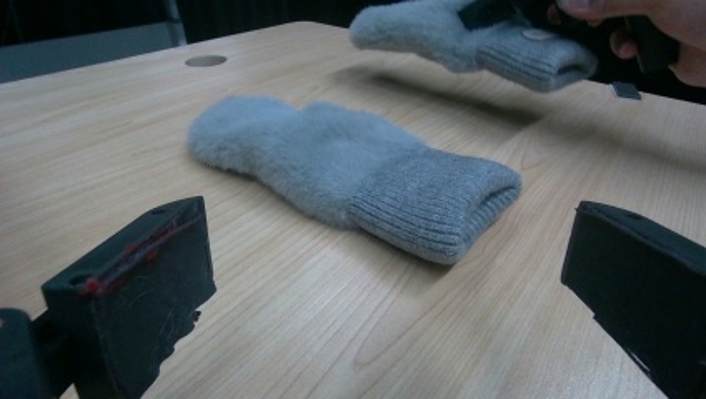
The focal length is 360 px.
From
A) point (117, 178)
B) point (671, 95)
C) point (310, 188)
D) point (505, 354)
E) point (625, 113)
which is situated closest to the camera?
point (505, 354)

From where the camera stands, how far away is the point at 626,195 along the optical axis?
0.766 ft

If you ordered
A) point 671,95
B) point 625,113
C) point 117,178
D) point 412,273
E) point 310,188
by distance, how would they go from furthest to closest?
1. point 671,95
2. point 625,113
3. point 117,178
4. point 310,188
5. point 412,273

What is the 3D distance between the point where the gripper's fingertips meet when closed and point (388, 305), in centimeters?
6.5

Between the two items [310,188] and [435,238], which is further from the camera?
[310,188]

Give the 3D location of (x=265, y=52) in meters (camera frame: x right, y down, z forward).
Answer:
(-0.120, -0.202, 0.492)

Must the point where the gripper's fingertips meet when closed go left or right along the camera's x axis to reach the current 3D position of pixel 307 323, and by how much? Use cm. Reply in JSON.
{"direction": "left", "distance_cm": 2.9}

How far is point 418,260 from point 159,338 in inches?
5.37

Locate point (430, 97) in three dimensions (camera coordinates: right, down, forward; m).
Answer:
(0.079, -0.105, 0.368)

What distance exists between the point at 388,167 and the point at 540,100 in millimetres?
250

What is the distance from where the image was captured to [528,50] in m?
0.270

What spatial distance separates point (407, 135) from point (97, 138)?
0.801 ft

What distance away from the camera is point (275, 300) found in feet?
0.541

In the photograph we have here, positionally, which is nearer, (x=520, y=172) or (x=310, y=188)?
(x=310, y=188)

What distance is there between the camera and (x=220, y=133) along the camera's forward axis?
0.789 feet

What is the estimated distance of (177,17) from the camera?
127.4 cm

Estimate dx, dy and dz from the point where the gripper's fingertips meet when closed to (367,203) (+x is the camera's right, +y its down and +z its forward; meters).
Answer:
(-0.002, -0.005, 0.074)

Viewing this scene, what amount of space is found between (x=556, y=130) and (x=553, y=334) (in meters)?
0.217

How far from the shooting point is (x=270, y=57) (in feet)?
1.551

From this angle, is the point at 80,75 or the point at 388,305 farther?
the point at 80,75

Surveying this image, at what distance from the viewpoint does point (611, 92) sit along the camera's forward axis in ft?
1.256

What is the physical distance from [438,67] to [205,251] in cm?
42.2

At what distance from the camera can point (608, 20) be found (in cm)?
26.0

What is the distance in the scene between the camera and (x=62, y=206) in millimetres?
216

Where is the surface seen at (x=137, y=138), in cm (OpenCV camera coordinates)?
(-17.2, -4.9, 28.7)

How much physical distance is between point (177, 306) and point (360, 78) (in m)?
0.371

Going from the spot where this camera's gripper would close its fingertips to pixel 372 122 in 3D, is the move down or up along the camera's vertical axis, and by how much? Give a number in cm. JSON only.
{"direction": "up", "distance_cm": 6.0}
